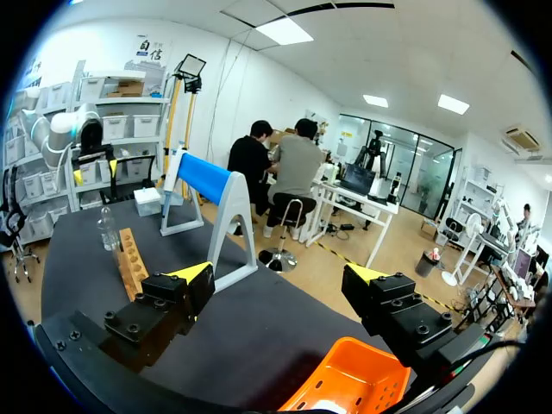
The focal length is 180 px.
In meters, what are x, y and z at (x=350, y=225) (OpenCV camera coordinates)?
(1.075, 0.362, 2.597)

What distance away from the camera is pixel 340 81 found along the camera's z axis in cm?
311.6

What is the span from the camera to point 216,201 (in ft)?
1.104

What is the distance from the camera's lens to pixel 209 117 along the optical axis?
7.697 feet

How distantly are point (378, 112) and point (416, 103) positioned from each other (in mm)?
1837

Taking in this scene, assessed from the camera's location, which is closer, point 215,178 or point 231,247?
point 215,178

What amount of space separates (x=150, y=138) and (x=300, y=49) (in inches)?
99.56

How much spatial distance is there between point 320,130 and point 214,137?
3.127 metres

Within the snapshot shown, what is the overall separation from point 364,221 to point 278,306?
304.4 centimetres

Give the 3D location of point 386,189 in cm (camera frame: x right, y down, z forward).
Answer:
(300.7, -34.4, 447.3)

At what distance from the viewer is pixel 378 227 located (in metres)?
2.831

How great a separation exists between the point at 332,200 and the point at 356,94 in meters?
3.508

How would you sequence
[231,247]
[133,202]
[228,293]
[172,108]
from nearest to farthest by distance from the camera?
1. [228,293]
2. [231,247]
3. [133,202]
4. [172,108]

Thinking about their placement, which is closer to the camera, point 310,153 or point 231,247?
point 231,247

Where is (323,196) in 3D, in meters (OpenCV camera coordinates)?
(0.437, -0.054, 1.800)

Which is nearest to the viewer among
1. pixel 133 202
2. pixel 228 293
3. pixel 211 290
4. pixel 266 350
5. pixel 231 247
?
pixel 211 290

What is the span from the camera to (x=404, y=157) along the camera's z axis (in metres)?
4.239

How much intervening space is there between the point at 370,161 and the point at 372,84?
173.0 cm

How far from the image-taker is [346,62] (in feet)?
7.218

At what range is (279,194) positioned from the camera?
1.259 metres

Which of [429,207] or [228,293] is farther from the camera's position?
[429,207]

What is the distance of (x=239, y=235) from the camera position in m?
1.985

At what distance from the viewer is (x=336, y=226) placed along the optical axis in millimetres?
2588
